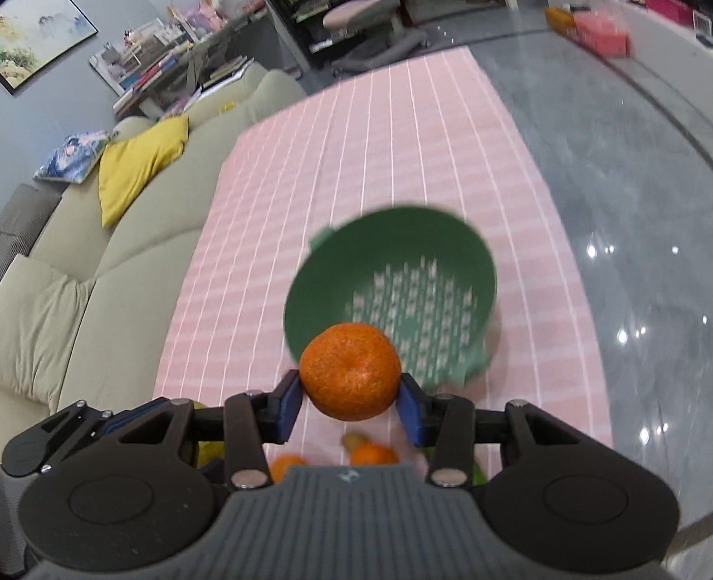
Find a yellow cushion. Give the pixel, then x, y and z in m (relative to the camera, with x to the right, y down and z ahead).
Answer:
(137,161), at (-0.828, -0.494, 1.028)

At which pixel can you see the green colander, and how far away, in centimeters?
(392, 285), 38.2 centimeters

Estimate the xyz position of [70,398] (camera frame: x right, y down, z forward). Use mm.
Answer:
(-717, 265, 588)

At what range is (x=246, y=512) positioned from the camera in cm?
4.5

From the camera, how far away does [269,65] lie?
7.224ft

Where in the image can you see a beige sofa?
[83,266]

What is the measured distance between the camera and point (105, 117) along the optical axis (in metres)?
1.297

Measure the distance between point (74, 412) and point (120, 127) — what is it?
1626 mm

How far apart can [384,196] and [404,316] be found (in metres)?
0.197

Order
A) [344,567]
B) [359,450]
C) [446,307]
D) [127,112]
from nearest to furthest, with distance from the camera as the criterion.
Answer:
[344,567], [359,450], [446,307], [127,112]

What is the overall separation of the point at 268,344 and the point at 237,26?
2.088 metres

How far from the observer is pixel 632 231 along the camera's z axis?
25.80 inches

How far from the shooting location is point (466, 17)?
1833mm

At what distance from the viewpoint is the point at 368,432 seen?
0.307 m

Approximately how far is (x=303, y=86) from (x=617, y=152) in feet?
6.702

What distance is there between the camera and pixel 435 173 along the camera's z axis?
455 millimetres

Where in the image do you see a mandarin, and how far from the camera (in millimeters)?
(350, 371), 124 millimeters

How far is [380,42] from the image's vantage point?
180.8 cm

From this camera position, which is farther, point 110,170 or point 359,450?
point 110,170

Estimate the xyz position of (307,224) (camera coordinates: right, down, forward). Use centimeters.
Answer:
(-7.5, -10.1, 51.0)

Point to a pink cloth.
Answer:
(364, 166)

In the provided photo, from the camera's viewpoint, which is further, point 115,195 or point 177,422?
point 115,195
